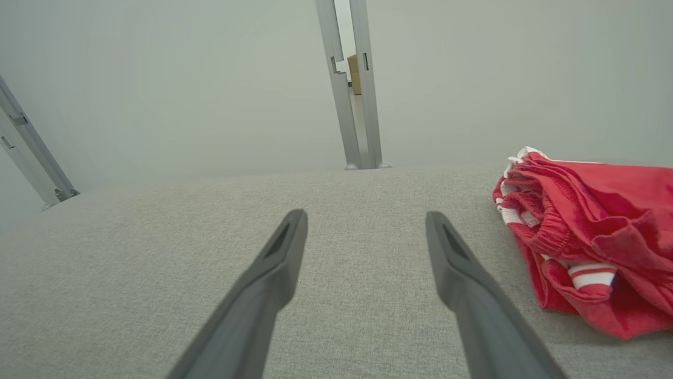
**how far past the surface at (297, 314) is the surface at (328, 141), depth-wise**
About 53.2cm.

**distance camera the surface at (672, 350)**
About 16.0cm.

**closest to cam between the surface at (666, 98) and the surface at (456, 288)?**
The surface at (456, 288).

